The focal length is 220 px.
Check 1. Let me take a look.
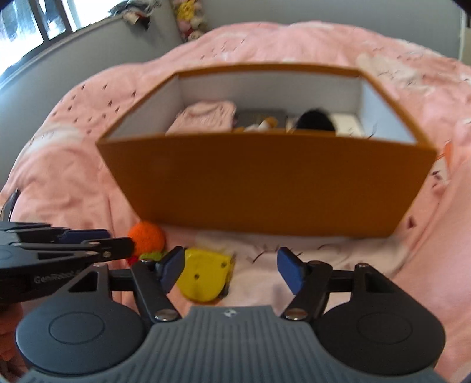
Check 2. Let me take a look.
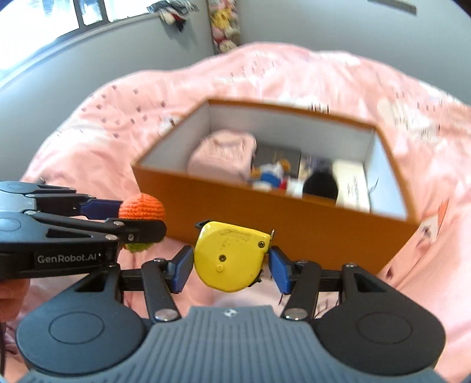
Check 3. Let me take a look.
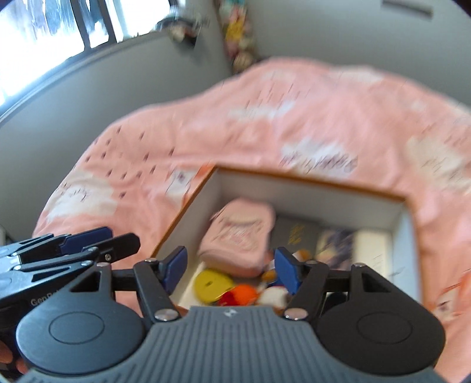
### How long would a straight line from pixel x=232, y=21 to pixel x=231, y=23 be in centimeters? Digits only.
2.1

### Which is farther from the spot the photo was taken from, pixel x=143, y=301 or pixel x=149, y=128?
pixel x=149, y=128

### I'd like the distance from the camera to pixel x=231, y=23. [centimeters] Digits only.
102.1

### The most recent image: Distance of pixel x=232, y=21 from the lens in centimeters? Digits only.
100.5

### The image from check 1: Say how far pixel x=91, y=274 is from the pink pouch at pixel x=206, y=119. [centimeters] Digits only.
27.4

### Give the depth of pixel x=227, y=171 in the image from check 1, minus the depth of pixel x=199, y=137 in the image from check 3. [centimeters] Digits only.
-31.3

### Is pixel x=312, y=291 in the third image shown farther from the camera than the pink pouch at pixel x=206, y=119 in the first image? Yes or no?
No

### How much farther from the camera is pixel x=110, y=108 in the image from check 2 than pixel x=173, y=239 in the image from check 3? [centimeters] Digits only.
19.1

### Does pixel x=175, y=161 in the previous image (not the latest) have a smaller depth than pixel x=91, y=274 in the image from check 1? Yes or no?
No

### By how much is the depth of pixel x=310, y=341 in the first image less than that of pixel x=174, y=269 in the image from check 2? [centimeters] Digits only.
4.9

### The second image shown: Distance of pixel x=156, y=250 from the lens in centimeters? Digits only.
26.1

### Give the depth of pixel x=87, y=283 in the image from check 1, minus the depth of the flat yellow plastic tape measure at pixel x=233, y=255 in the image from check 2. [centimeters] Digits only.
-4.9

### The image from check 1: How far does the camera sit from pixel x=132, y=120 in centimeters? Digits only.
22.9

